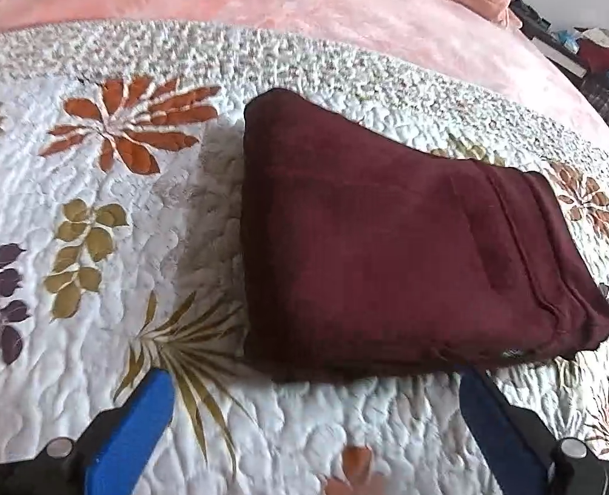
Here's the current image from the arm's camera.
**The point at (100, 224) is it farther from camera than the point at (238, 108)? Return a boolean.**
false

**Is the point at (421, 182) more in the foreground than the point at (589, 61)? Return a boolean.**
true

**What is the depth value of the point at (59, 316)?**
20.4 cm

**Estimate depth: the point at (454, 181).**
29.4 cm

**How far away does the point at (30, 94) sit from the point where this was shot?**
31.2 cm

